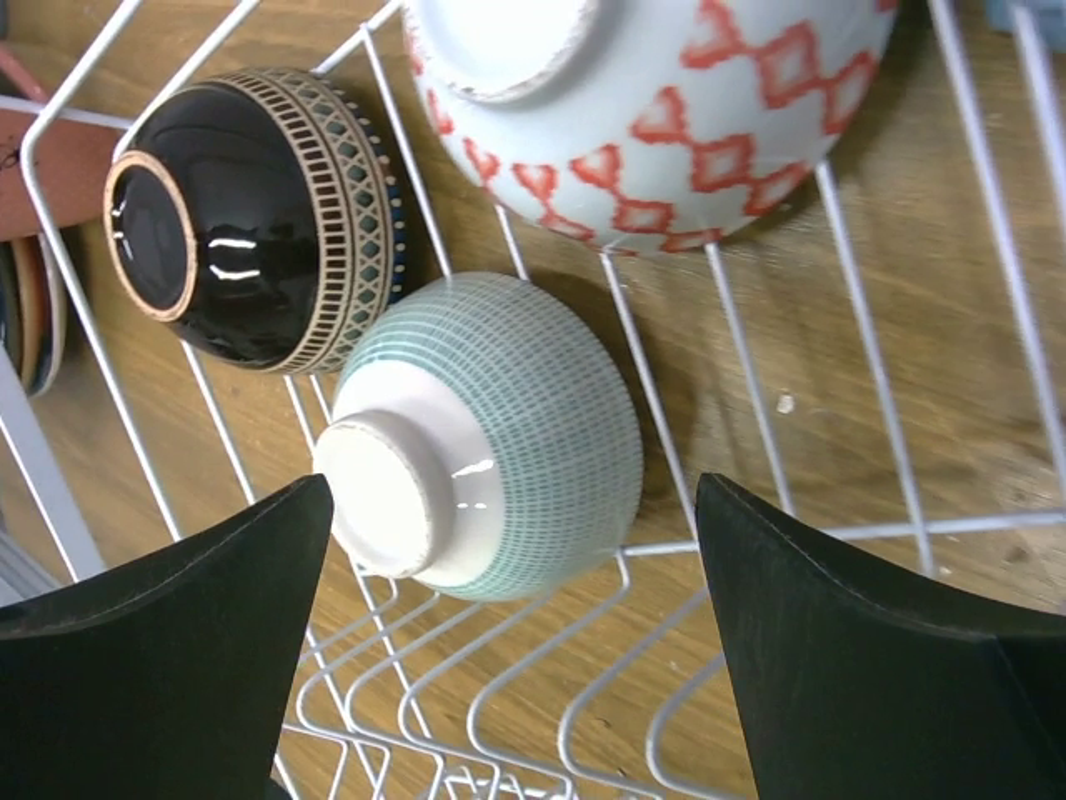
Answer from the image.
breadth of the bowl at pixel x=478, y=457 (cm):
9.7
sensor-to-bowl at pixel x=478, y=457 distance (cm):
17.9
